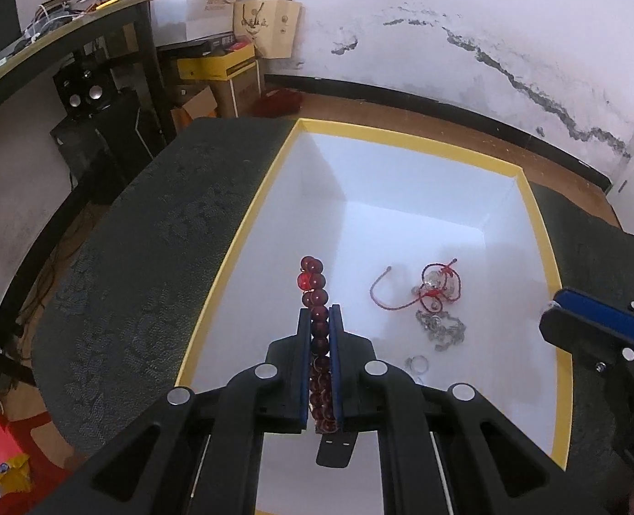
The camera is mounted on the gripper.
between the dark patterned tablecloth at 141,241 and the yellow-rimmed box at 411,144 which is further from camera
the dark patterned tablecloth
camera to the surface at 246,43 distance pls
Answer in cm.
94.2 centimeters
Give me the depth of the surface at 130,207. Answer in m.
0.324 meters
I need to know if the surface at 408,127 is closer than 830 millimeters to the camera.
nope
